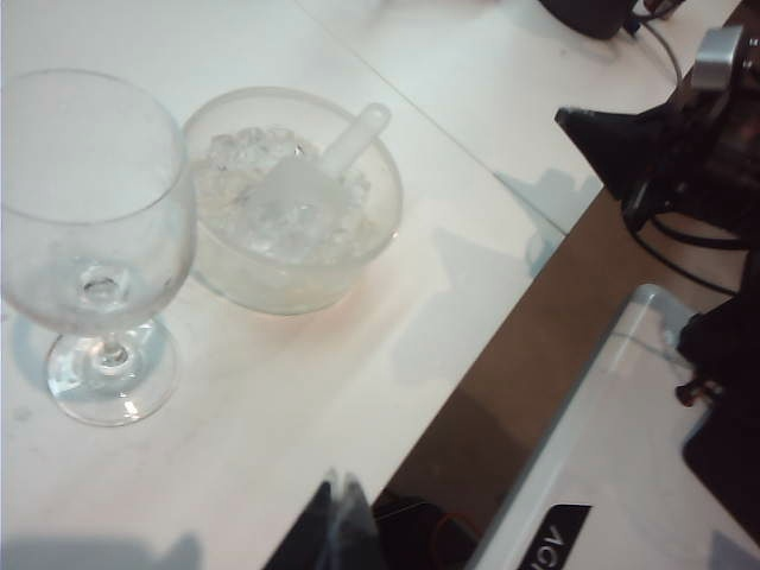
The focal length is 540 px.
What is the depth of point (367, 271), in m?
0.432
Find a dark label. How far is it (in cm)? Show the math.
Position in the image: (552, 543)
Opposite edges: (538, 529), (572, 546)
Apparent span = sqrt((572 - 538)^2 + (546 - 529)^2) = 38 px
Real span: about 2.9 cm
Depth = focal length * real span / apparent span = 540 * 2.9 / 38 = 41.2 cm
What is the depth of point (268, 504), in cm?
32.4
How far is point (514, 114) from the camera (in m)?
0.603
